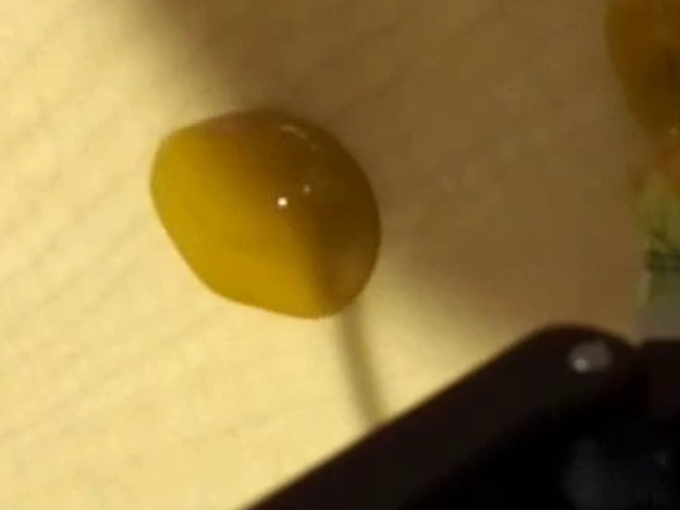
Q: How far does the camera sit from the amber blob seen at column 270, row 217? No need to be exact. Say it as you would aloud.
A: Two hundred twenty-two millimetres.
Q: Determine the distance from the amber blob seen at column 270, row 217 to the surface at column 130, row 87. No need to be exact. Say it as you would aloud.
A: Forty-three millimetres.
Q: What distance is the surface at column 225, row 174 from the camera at? No need to be exact. Say it as you would aloud.
A: Two hundred twenty-seven millimetres.
Q: Give me the depth of the surface at column 586, row 294. No need to be exact. Say it as you would aloud.
A: Two hundred one millimetres.
Q: What's the z-distance of the surface at column 461, row 16 from the camera? No need to be exact. Say it as you would aloud.
A: Two hundred two millimetres.
Q: Estimate the camera's range to the surface at column 334, row 52. No need to be exact. Say it as you would aloud.
A: Two hundred sixteen millimetres.
Q: Tell me the distance from the viewpoint to the surface at column 315, row 148. No need to be exact. Say it as you would aloud.
A: Two hundred twenty millimetres.
